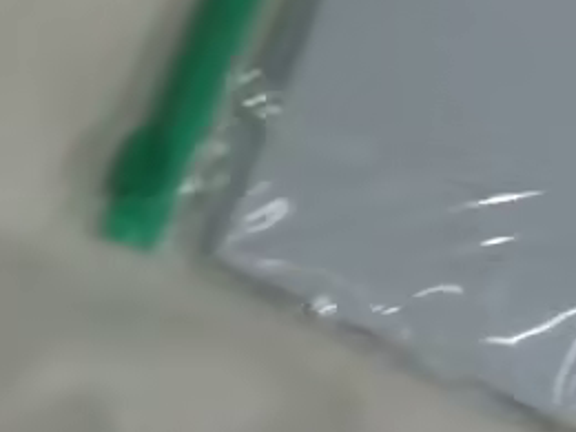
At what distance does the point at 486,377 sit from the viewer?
26.3 cm

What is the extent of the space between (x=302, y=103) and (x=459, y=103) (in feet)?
0.106

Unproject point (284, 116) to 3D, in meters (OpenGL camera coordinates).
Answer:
(-0.001, 0.019, -0.253)

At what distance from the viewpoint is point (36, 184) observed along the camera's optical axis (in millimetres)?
238

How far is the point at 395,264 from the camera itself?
258 mm

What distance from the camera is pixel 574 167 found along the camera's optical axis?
0.271m

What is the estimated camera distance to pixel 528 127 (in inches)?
10.56

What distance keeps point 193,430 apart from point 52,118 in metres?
0.061

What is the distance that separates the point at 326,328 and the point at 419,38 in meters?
0.059

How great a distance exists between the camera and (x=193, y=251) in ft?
0.807

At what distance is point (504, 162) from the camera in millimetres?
266

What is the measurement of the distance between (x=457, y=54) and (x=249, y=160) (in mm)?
48

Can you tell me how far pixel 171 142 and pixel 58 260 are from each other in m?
0.029

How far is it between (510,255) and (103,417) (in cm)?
8.5

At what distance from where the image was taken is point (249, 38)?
251 millimetres

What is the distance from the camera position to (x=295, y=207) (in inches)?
9.93

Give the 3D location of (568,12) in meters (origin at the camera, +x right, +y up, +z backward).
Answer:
(0.056, 0.041, -0.272)

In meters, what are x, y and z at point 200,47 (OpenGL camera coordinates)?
(-0.016, 0.031, -0.248)
